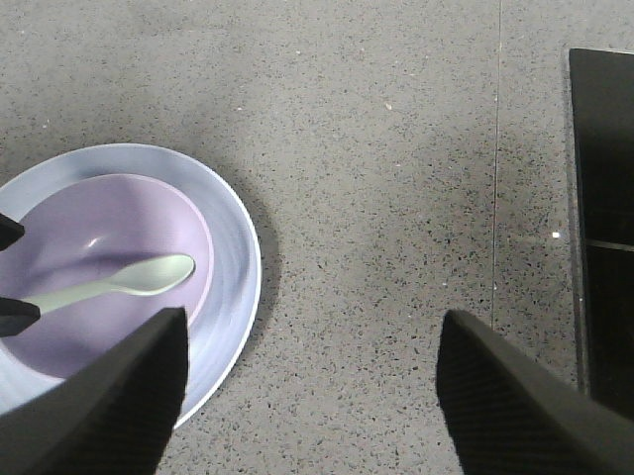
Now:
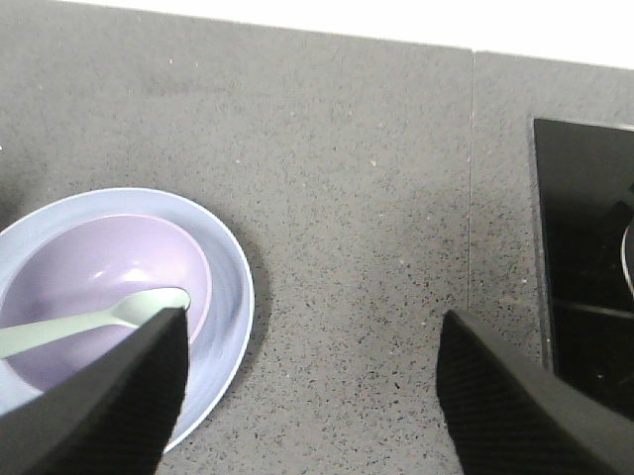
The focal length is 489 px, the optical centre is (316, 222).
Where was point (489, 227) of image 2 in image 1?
[518, 175]
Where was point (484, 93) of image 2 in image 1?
[514, 21]
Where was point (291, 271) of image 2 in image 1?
[301, 230]
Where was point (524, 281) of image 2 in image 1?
[556, 235]
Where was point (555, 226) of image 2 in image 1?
[591, 172]
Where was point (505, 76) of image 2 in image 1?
[537, 0]
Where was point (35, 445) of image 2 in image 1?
on the gripper
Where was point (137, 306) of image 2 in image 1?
[137, 274]
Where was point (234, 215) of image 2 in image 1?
[237, 169]
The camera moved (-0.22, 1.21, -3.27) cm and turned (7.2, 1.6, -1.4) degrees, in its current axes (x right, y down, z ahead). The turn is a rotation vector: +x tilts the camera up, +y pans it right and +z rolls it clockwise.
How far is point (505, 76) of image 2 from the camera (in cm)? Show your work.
Same point in image 1: (537, 0)
Lens distortion: small
Corrected for the turn = (537, 0) rotated by (-7.2, -1.6, 1.4) degrees = (515, 77)
Disparity in x = 515 − 505 = 10 px
Pixels from centre = 515 − 316 = 199 px
Depth = (focal length × move right − pixels from centre × move ahead) ÷ disparity = (489 × (-0.22) − 199 × (-3.27)) ÷ 10 = (-107.58 − (-650.73)) ÷ 10 = 543.15 ÷ 10 = 54.3 cm
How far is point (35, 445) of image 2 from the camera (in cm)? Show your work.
Same point in image 1: it moves with the camera, so can't triangulate
Depth ≈ 6.3 cm
